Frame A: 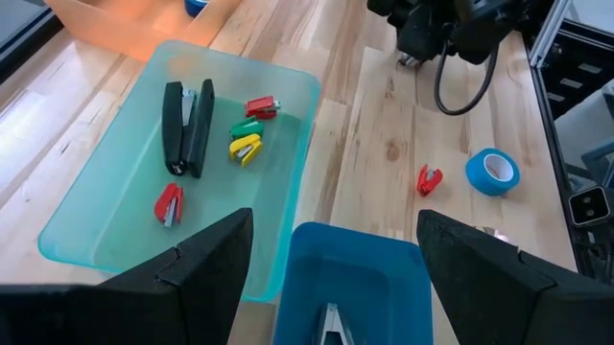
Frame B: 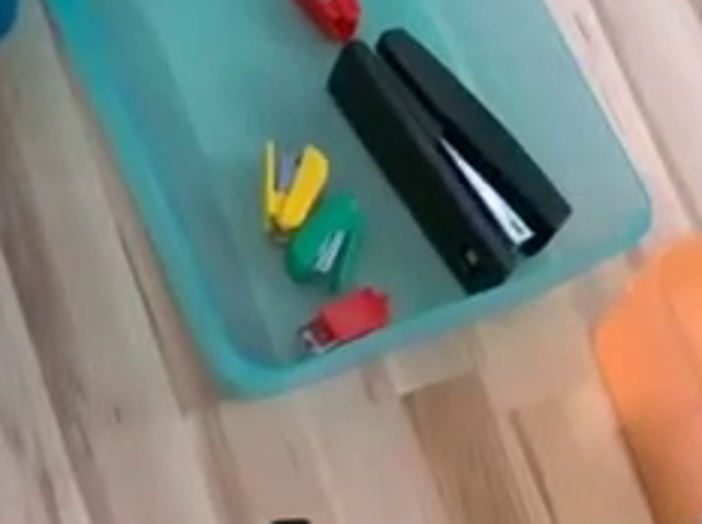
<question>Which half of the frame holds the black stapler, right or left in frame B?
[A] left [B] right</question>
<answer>B</answer>
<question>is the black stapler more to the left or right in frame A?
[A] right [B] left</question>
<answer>B</answer>
